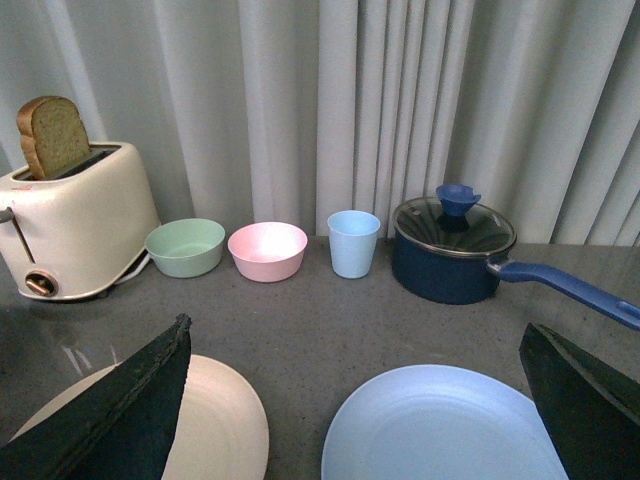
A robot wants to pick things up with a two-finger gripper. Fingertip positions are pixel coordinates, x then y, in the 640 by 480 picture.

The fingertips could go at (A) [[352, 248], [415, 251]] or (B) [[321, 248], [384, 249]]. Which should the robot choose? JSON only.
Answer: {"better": "B", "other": "slips"}

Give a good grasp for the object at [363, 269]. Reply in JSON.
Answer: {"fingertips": [[323, 248], [381, 251]]}

